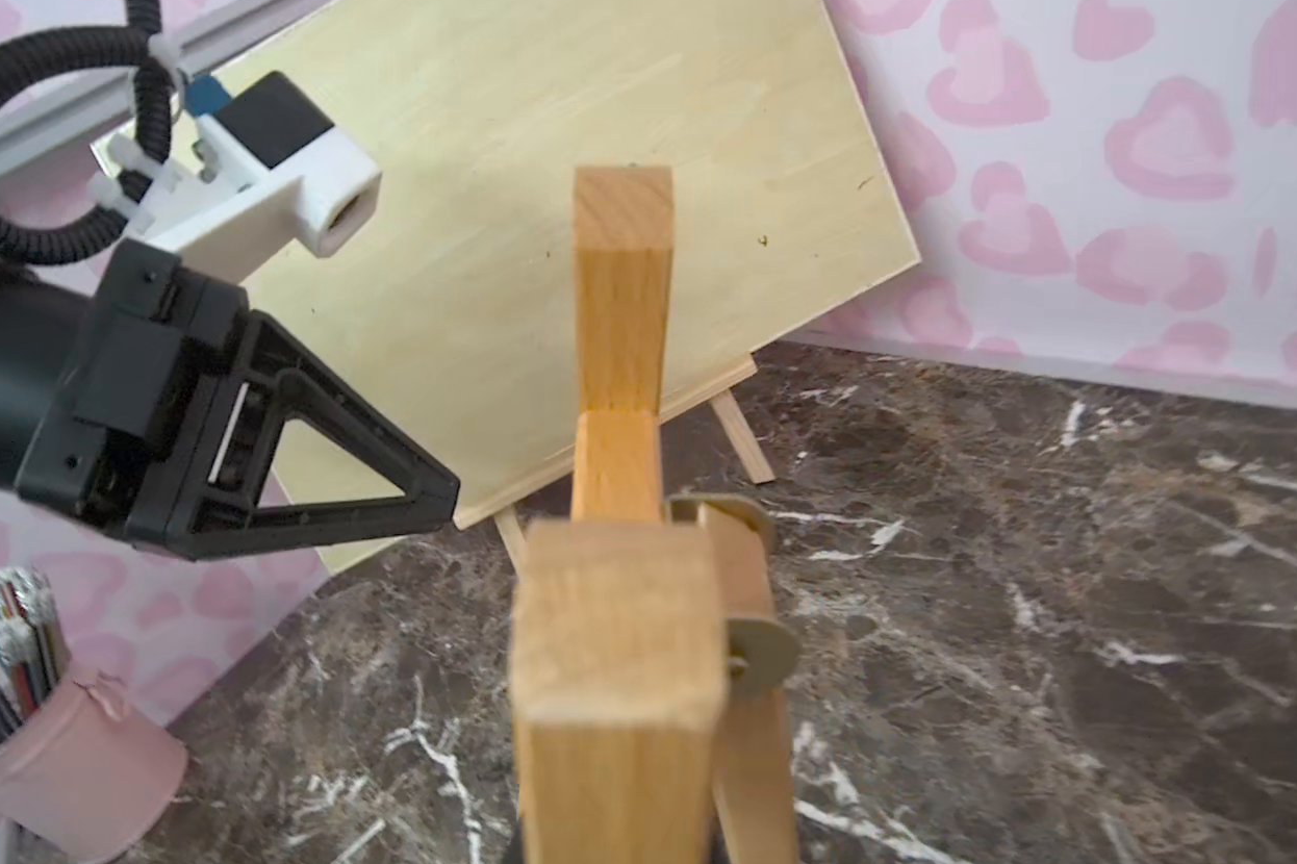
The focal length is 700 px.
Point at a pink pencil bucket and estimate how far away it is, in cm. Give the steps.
Location: (80, 778)
Edge pixels: (26, 722), (138, 838)
Apparent size = √((138 - 26)² + (838 - 722)²) = 161 px
True size ≈ 11.3 cm
Distance from the camera = focal length × true size / apparent size = 700 × 11.3 / 161 = 49.1 cm
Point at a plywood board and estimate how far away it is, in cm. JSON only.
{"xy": [607, 28], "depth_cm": 43.3}
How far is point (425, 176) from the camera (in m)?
0.444
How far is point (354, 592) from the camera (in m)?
0.610
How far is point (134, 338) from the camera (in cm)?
16.8
